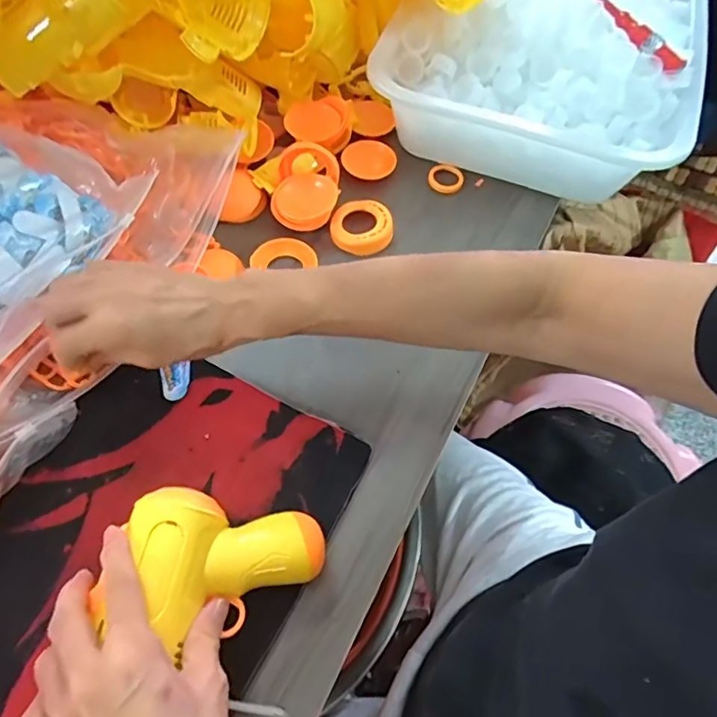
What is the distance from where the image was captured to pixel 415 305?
33.9 centimetres

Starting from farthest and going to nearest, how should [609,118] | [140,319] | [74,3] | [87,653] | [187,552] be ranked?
[609,118], [74,3], [140,319], [187,552], [87,653]

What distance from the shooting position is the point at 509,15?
51.0 cm

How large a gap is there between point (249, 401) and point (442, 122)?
29.6 centimetres

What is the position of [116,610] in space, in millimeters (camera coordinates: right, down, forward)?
(-121, 125, 266)

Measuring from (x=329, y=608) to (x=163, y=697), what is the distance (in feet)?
0.408

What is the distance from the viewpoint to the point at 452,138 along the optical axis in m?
0.497

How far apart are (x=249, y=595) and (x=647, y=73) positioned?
0.543 m

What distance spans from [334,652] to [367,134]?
0.485 m

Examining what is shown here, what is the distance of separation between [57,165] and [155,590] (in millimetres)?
335

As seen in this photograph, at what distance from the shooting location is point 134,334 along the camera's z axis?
0.344 meters

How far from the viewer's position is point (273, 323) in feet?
1.159

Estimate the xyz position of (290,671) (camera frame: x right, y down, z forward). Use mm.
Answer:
(-41, 189, 322)

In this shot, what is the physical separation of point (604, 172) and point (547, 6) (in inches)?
7.08

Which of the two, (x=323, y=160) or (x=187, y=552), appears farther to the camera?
(x=323, y=160)

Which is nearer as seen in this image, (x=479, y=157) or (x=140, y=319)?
(x=140, y=319)

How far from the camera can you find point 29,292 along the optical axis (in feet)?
1.314

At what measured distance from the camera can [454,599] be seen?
0.461 m

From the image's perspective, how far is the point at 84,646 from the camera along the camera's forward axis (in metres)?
0.263

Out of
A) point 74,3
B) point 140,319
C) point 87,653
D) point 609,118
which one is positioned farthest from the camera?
point 609,118

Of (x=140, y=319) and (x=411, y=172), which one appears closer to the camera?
(x=140, y=319)

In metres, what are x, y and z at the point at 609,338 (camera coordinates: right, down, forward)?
(0.139, -0.011, 0.296)

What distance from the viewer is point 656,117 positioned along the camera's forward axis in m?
0.482
